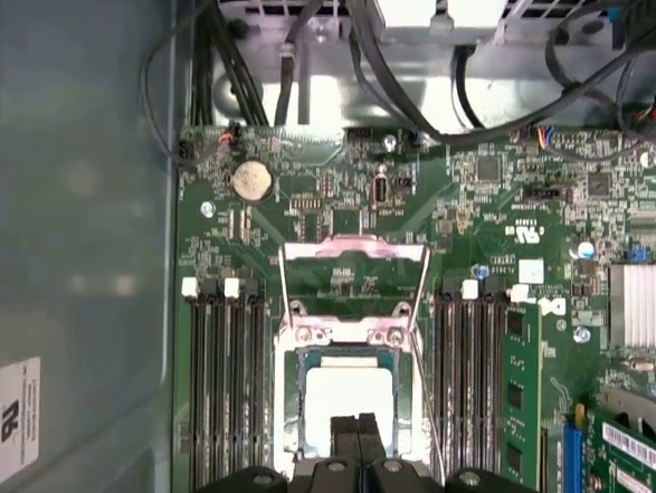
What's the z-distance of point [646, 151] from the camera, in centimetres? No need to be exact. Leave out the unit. 23
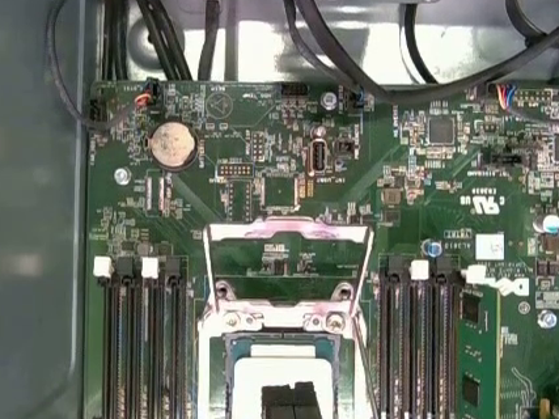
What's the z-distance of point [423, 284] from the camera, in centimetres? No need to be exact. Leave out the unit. 23
